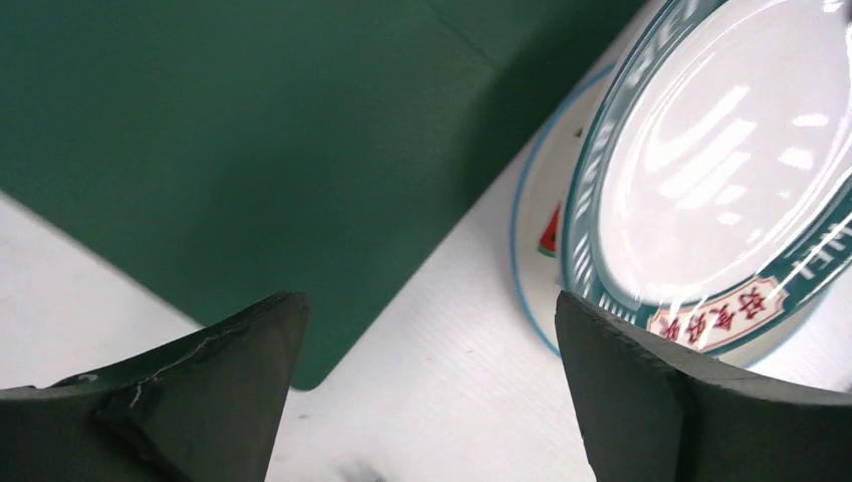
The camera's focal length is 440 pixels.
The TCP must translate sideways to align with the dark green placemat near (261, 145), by 9.2 cm to the left.
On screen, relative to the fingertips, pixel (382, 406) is lower.
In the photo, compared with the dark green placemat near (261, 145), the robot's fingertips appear lower.
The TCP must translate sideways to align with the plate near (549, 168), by 6.8 cm to the right.
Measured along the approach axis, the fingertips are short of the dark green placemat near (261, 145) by 11.1 cm.
